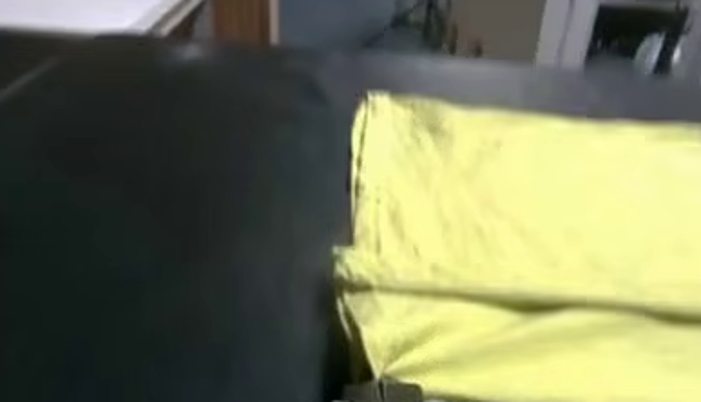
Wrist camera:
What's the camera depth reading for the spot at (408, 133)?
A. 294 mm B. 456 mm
B.

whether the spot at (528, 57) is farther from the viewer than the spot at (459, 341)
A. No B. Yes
B.

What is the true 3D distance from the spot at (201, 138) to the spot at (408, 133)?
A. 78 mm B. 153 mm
B.

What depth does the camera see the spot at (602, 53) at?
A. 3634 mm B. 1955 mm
A.

